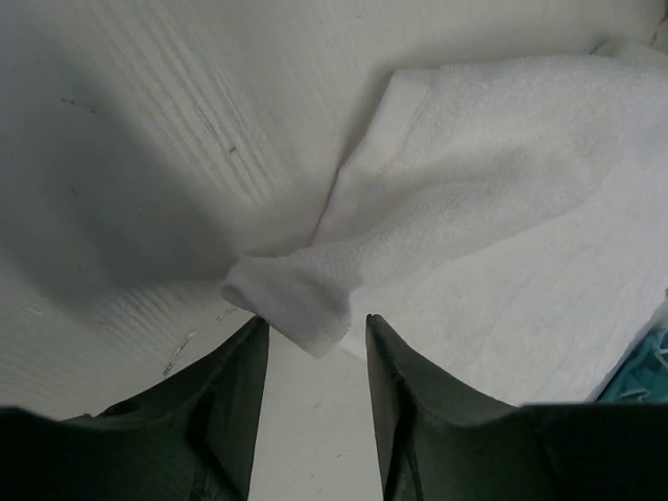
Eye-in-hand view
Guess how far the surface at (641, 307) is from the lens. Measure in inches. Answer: About 21.9 in
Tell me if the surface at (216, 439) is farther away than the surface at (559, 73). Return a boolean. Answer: False
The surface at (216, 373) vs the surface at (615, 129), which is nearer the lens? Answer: The surface at (216, 373)
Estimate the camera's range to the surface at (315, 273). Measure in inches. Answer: About 6.2 in
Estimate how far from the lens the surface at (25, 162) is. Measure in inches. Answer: About 4.1 in
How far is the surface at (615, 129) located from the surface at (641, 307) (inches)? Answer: About 18.4 in
